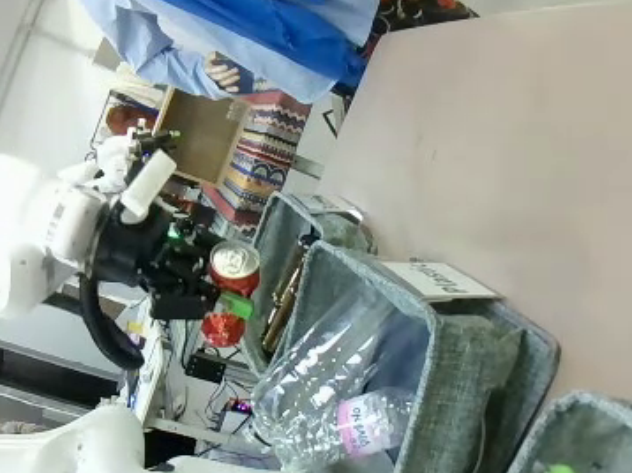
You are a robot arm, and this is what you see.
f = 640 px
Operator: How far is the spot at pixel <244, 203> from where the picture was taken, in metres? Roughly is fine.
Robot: 2.23 metres.
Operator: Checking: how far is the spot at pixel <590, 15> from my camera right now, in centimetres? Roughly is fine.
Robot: 55 centimetres from the camera.
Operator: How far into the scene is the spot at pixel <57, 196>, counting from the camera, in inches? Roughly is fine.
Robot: About 25 inches from the camera.
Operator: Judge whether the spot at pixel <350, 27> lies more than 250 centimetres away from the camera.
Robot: No.
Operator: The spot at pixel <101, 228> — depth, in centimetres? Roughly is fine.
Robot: Roughly 62 centimetres from the viewpoint.
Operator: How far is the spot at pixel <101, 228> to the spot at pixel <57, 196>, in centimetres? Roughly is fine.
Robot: Roughly 7 centimetres.
